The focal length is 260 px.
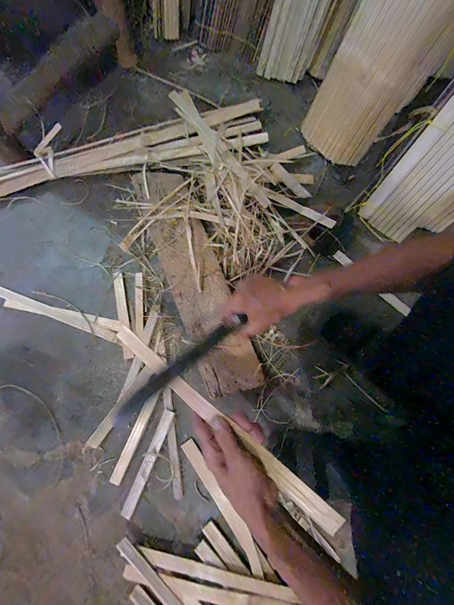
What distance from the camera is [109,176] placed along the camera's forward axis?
65.9 cm

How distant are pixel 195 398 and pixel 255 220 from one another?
0.408 meters

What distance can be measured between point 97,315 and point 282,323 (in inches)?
16.58

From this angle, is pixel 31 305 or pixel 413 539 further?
pixel 31 305

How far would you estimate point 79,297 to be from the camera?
59.9 cm

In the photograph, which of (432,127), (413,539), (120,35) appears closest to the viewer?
(413,539)

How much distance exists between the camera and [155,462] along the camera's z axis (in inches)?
20.09

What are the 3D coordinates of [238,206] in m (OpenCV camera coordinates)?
(0.025, -0.217, 0.577)

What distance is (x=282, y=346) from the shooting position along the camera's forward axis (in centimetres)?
55.8

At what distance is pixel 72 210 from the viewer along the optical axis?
64.5 centimetres

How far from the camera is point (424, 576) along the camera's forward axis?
15.71 inches

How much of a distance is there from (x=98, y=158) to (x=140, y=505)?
0.782 meters

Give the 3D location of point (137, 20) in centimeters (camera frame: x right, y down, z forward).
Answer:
(-25.8, -81.2, 73.7)

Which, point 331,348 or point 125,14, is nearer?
point 331,348

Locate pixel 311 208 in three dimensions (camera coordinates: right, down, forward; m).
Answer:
(0.198, -0.221, 0.602)

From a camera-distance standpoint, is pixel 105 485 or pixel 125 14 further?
pixel 125 14

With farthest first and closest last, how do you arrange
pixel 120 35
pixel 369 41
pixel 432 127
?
1. pixel 120 35
2. pixel 369 41
3. pixel 432 127

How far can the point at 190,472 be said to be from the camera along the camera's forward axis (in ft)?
1.670

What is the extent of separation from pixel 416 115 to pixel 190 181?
559 mm

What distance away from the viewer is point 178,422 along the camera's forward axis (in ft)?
1.724

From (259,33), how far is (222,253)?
60.9 cm

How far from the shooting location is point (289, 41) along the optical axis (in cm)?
66.3

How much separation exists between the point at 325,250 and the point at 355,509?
508 mm
